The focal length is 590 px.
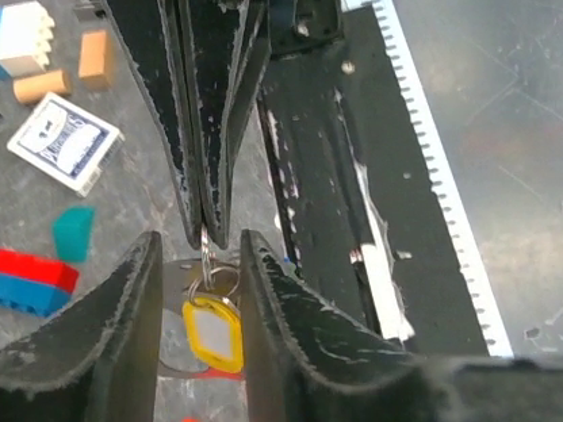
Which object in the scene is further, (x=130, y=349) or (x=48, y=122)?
(x=48, y=122)

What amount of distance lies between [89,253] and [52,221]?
0.049 meters

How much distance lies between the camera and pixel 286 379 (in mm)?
74

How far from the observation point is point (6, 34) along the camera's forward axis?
1.742ft

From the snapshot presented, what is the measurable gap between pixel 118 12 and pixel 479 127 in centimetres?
38.3

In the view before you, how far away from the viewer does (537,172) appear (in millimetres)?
454

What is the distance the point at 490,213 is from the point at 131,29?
36.0 centimetres

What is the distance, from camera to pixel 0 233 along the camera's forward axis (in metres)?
0.490

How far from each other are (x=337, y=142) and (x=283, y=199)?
6.4 cm

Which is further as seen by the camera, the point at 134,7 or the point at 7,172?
the point at 7,172

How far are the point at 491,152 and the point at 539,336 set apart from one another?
13.7cm

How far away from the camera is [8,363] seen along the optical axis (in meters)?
0.069

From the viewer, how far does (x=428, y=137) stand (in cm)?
47.5

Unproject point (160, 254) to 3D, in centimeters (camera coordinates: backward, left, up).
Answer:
(-13.6, 2.9, -1.0)

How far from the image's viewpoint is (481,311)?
16.70 inches

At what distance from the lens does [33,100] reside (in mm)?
527

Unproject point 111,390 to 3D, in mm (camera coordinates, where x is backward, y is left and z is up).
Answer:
(-72, 21, -22)

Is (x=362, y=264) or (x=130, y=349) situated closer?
(x=130, y=349)

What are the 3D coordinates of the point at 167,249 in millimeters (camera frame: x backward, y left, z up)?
(-467, 93, -31)

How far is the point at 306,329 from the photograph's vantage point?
0.285 ft

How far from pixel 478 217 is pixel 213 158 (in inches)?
12.78

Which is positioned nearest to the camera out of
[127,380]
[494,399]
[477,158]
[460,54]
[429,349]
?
[494,399]

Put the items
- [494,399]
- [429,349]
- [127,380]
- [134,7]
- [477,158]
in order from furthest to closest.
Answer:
[477,158] → [429,349] → [134,7] → [127,380] → [494,399]
